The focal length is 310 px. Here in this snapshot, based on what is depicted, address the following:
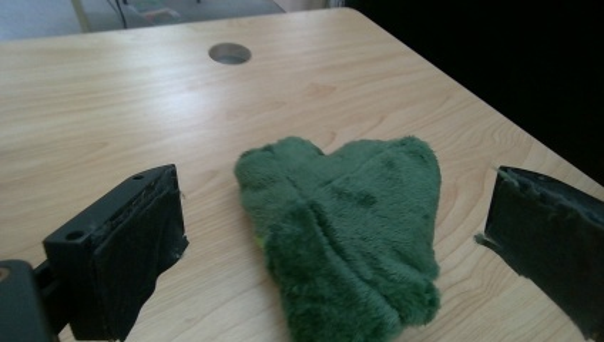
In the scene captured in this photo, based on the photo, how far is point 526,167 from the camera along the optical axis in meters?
0.311

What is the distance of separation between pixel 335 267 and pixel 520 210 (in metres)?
0.087

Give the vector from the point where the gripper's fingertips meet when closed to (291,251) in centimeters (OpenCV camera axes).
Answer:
(-1.5, 3.5, 4.4)

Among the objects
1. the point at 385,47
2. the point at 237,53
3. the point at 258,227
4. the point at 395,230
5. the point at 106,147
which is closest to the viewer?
the point at 395,230

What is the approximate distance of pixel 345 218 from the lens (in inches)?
6.32

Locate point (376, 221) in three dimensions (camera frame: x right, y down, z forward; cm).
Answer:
(4.0, 2.7, 16.2)

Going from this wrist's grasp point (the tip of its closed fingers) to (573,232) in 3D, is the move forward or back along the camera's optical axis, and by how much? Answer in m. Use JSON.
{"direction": "back", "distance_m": 0.048}

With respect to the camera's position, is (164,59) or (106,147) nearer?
(106,147)

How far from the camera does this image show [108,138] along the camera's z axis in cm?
24.7

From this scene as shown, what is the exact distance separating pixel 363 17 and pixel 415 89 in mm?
193

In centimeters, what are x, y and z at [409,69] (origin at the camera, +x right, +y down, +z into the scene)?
(14.5, -13.4, 40.8)

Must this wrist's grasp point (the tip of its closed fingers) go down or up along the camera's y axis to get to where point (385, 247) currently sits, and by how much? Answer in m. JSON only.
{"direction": "down", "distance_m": 0.032}

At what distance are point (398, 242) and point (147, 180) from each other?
0.126m

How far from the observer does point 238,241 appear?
8.13 inches

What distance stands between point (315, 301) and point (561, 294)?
97 millimetres

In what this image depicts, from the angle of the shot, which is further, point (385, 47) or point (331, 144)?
point (385, 47)

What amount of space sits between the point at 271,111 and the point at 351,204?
167 millimetres

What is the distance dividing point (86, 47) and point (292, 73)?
222 millimetres

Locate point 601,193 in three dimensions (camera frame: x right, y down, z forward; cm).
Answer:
(29.6, 2.2, 30.1)

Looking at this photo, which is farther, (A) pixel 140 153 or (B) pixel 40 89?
(B) pixel 40 89

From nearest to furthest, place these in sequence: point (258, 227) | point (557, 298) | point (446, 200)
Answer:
point (557, 298) < point (258, 227) < point (446, 200)

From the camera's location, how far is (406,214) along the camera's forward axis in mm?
169

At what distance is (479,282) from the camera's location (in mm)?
215

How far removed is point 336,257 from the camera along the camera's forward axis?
5.87 inches

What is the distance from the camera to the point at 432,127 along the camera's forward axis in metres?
0.330

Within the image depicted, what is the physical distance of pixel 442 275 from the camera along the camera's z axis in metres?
0.214

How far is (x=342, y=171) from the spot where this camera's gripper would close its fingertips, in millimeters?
68
